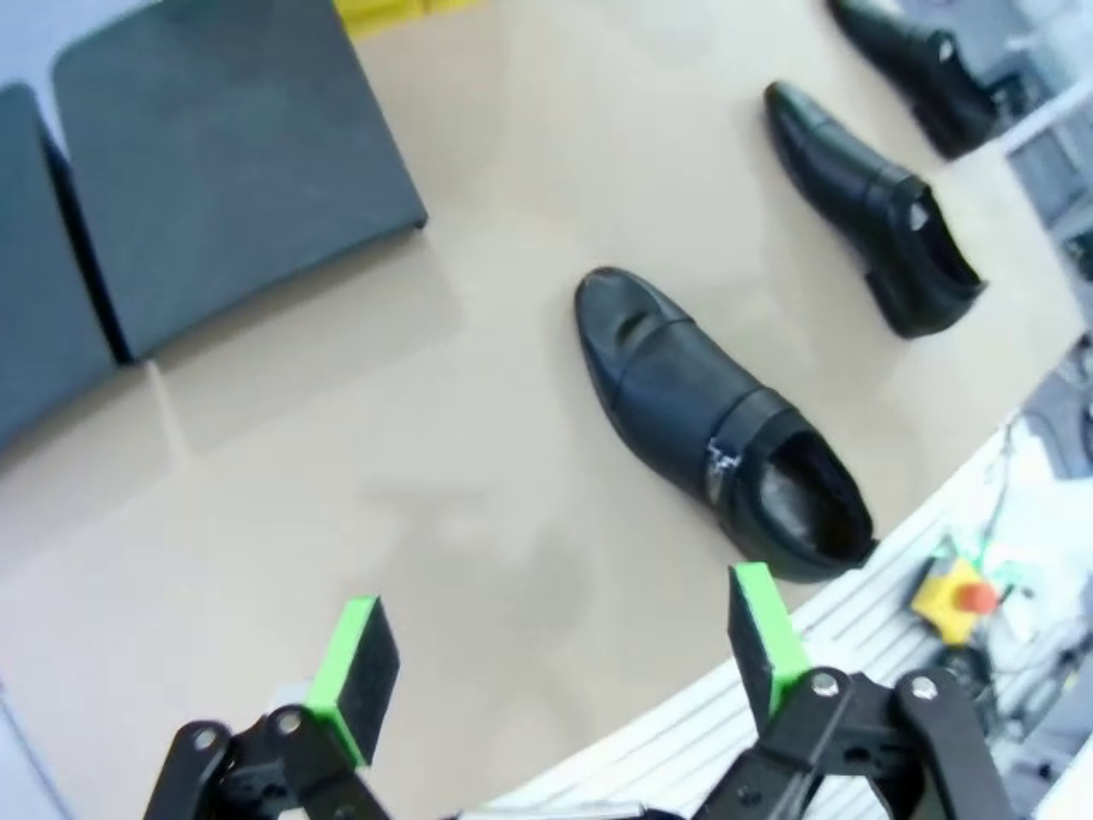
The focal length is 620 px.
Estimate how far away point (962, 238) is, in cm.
55.3
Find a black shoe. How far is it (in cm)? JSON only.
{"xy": [692, 414], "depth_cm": 39.0}
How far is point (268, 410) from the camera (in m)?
0.399
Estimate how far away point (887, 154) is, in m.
0.549
